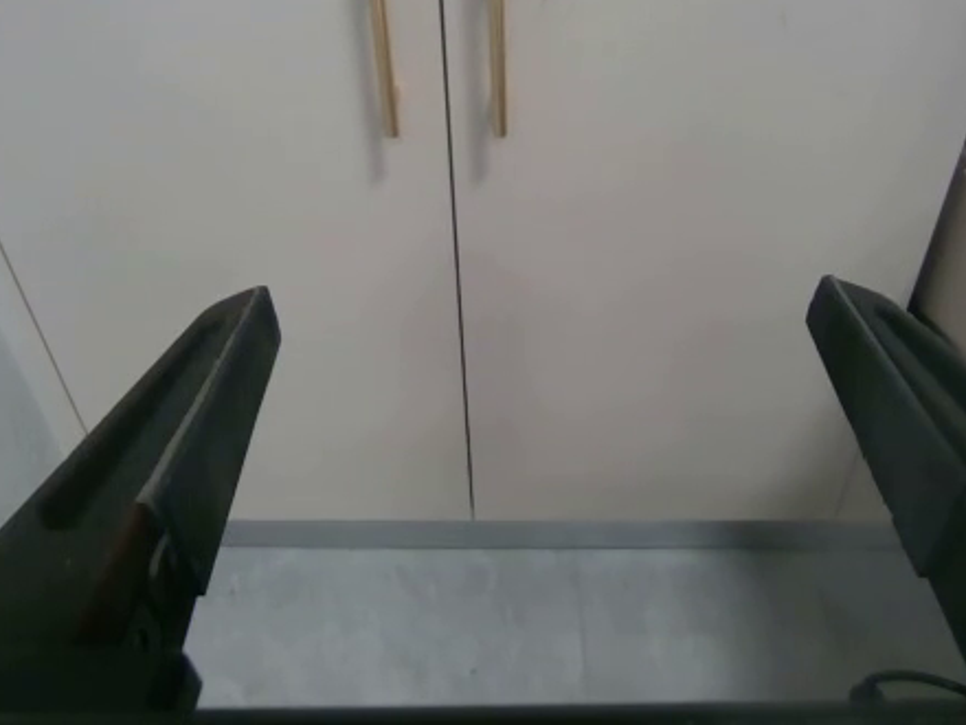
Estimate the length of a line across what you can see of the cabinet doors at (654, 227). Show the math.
Real size ≈ 41.2 cm
Edges: (457, 227), (934, 227)
Size in the image = 934 − 457 = 477 px
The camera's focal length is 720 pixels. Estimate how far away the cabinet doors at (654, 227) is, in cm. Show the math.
Distance = focal length × real size / size in the image = 720 × 41.2 / 477 = 62.2 cm
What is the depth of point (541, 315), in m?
0.671
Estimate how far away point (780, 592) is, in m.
0.877
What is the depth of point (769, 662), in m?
0.807
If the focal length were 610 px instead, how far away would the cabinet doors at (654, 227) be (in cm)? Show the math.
Distance = focal length × real size / size in the image = 610 × 41.2 / 477 = 52.7 cm
